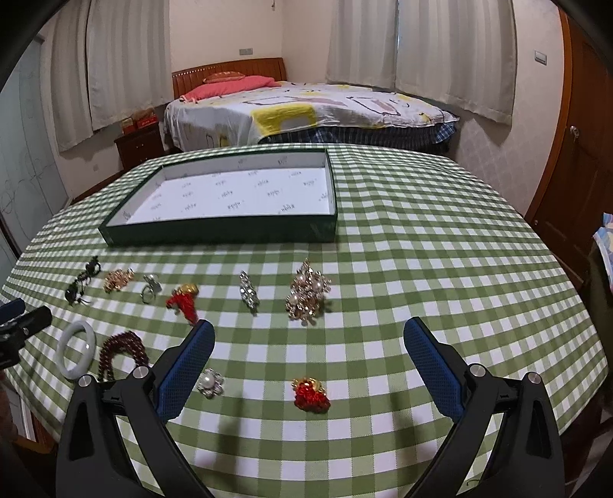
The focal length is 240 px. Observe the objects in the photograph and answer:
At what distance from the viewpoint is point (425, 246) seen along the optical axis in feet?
0.80

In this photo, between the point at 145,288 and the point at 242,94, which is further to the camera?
the point at 242,94

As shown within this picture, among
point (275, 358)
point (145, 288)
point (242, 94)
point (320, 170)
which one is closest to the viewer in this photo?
point (275, 358)

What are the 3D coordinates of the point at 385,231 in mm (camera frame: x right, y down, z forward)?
(87, -29, 260)

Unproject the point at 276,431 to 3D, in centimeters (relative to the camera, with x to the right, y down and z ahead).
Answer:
(-2.1, 11.0, 11.7)

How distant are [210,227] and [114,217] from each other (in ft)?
0.65

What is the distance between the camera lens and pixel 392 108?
95.1 centimetres

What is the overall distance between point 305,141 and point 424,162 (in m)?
0.38

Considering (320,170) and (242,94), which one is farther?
(242,94)

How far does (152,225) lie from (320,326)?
21.7 cm

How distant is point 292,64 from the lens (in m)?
2.10

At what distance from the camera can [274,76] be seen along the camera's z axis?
2.21 meters

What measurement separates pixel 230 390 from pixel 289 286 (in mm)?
102

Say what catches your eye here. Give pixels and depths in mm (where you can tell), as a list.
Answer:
- dark green tray (230, 232): 236 mm
- wooden door (574, 145)
- bed (306, 111): 632 mm
- red knot charm (311, 394): 125 mm
- crystal brooch (248, 292): 188 mm
- pale jade bangle (63, 354)

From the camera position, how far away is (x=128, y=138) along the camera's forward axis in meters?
1.43

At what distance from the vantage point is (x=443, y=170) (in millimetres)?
429

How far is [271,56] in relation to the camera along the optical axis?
6.739ft

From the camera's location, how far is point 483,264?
21.9cm
